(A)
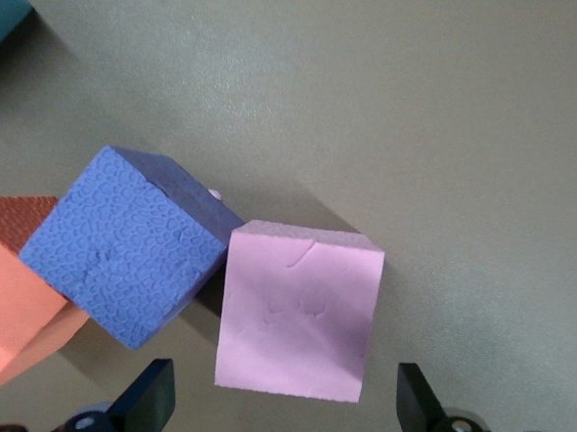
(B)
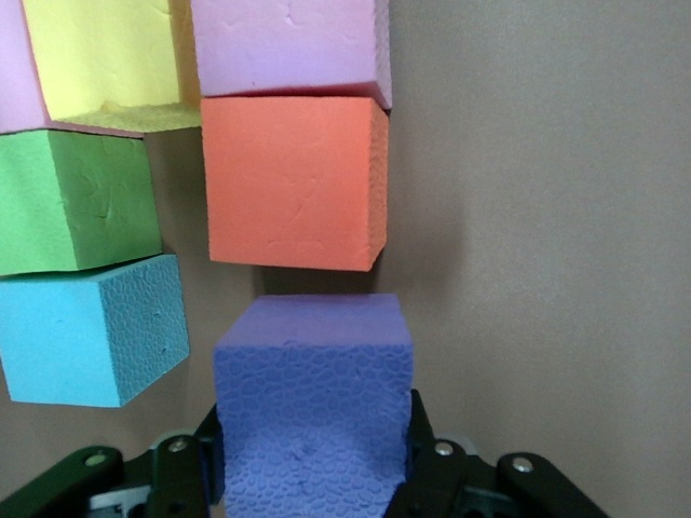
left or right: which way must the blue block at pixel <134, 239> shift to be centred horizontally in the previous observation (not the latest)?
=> right
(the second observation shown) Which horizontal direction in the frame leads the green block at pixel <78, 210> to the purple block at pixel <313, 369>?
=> right
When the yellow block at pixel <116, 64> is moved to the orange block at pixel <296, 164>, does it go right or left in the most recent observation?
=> right
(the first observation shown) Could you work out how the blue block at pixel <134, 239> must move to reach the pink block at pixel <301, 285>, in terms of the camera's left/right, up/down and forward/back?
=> 6.4 cm right; 1.8 cm down; 0.3 cm forward
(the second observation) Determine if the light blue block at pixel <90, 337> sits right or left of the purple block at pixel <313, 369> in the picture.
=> left
